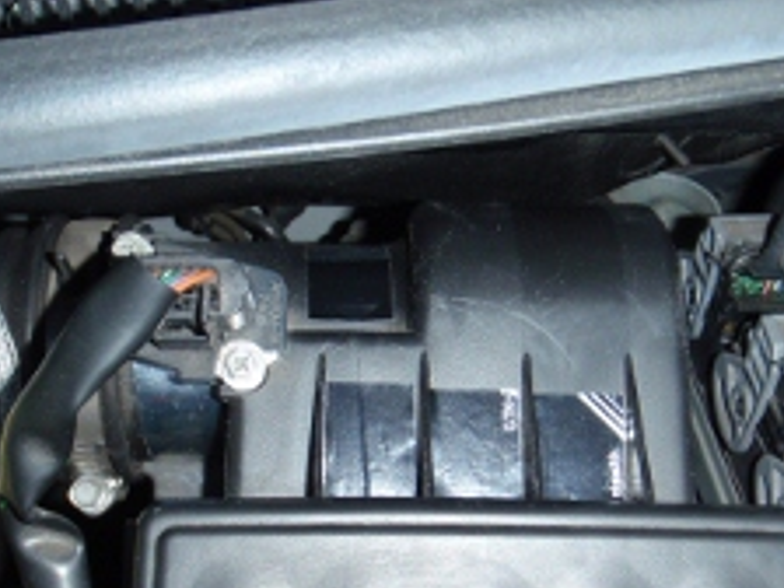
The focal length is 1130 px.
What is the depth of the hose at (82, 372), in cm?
39.5
